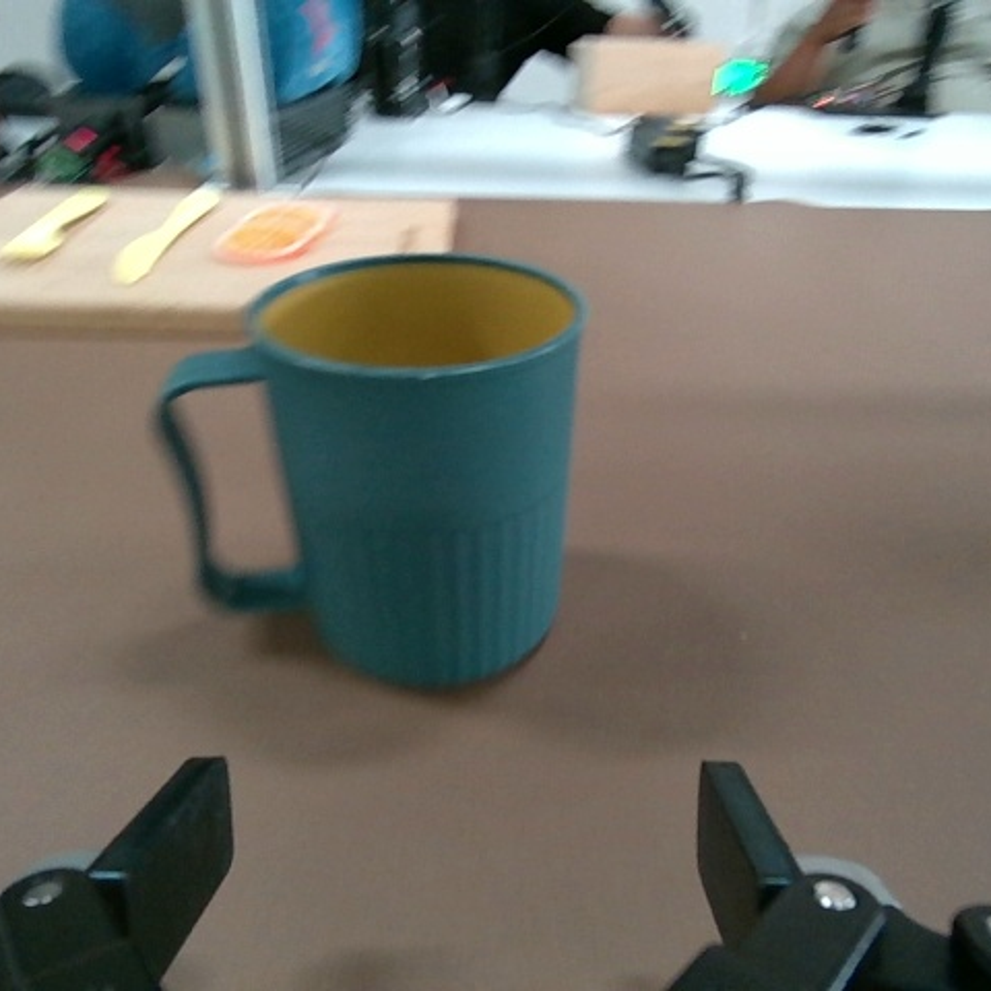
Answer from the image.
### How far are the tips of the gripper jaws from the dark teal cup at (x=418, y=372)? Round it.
9 centimeters.

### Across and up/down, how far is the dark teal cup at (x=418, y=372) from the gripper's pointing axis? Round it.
1 centimeter left, then 9 centimeters up.

